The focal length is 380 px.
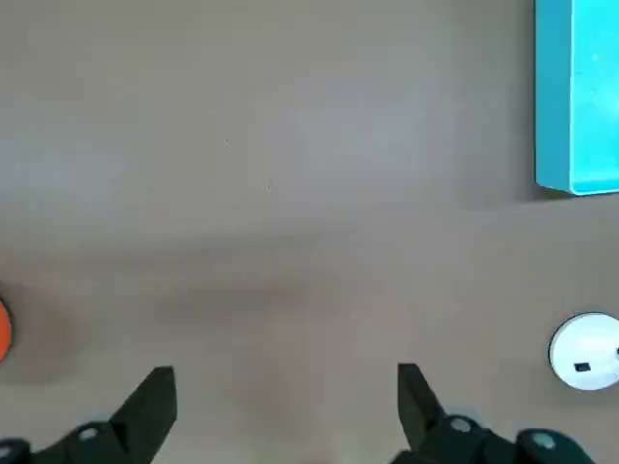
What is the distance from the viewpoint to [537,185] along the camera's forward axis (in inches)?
22.84

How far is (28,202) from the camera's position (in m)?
0.612

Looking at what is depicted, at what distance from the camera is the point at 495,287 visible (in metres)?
0.609

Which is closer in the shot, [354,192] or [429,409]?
[429,409]

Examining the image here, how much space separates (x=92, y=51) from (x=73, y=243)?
0.305 metres

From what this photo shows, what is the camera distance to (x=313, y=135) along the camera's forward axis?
586 mm

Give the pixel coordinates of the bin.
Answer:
[555, 106]

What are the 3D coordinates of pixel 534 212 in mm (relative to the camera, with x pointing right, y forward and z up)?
(354, 587, 31)

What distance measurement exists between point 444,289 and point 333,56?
15.95 inches

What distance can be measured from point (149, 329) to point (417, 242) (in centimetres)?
47.2

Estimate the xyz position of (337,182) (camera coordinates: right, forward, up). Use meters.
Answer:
(0.045, 0.595, 0.077)

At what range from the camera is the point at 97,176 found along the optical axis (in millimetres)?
604

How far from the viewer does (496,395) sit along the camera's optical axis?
2.088ft

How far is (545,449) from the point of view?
8.5cm

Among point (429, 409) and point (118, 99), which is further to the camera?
point (118, 99)

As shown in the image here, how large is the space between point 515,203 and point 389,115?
0.240m

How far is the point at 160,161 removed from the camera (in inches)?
23.52

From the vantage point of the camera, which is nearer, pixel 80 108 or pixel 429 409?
pixel 429 409
